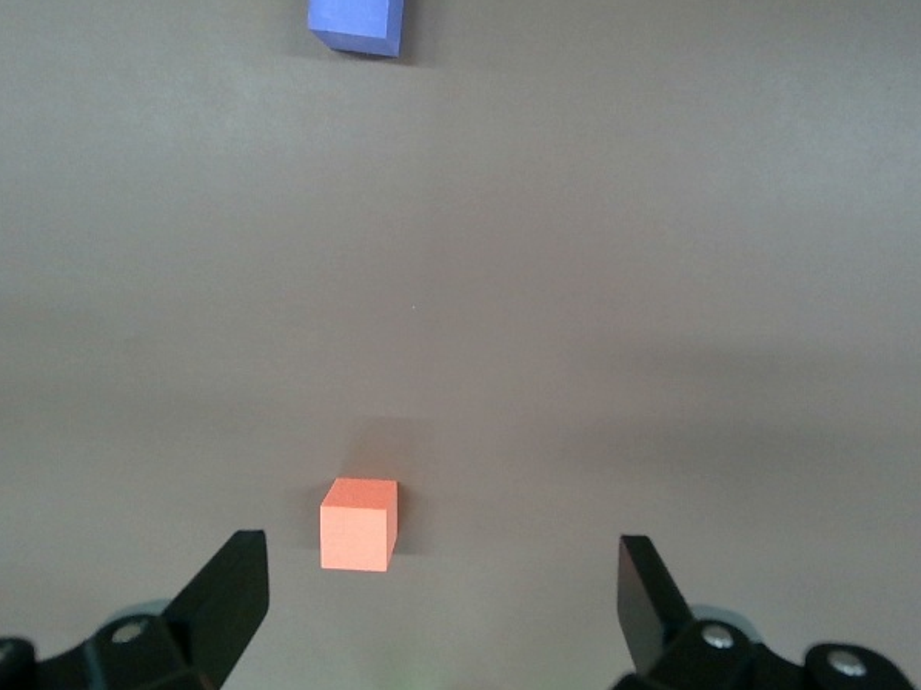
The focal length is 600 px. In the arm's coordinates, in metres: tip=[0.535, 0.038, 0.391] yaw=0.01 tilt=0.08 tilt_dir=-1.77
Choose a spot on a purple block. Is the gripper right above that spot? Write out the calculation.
Purple block: at (356, 3)
Going straight down, the gripper lands at: (477, 312)
Offset right in the image ≈ -0.085 m
Offset up in the image ≈ 0.244 m
Image right, in the arm's axes = (cos(yaw), sin(yaw)) = (cos(0.01), sin(0.01)) = (1.000, 0.010)
Image up, in the arm's axes = (-sin(yaw), cos(yaw)) = (-0.010, 1.000)
Move = offset right × image right + offset up × image up = -0.085 × (1.000, 0.010) + 0.244 × (-0.010, 1.000) = (-0.087, 0.243) m
Goal = tip + move = (0.535, 0.038) + (-0.087, 0.243) = (0.448, 0.281) m
Length of the move = √((-0.087)² + 0.243²) = 0.258 m
Lined up (within 0.02 m)? 0.258 ≥ 0.02, so no
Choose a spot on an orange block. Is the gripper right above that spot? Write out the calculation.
Orange block: at (361, 524)
Going straight down, the gripper lands at: (477, 312)
Offset right in the image ≈ -0.107 m
Offset up in the image ≈ -0.181 m
Image right, in the arm's axes = (cos(yaw), sin(yaw)) = (cos(0.01), sin(0.01)) = (1.000, 0.010)
Image up, in the arm's axes = (-sin(yaw), cos(yaw)) = (-0.010, 1.000)
Move = offset right × image right + offset up × image up = -0.107 × (1.000, 0.010) + (-0.181) × (-0.010, 1.000) = (-0.105, -0.182) m
Goal = tip + move = (0.535, 0.038) + (-0.105, -0.182) = (0.430, -0.144) m
Length of the move = √((-0.105)² + (-0.182)²) = 0.210 m
Lined up (within 0.02 m)? 0.210 ≥ 0.02, so no
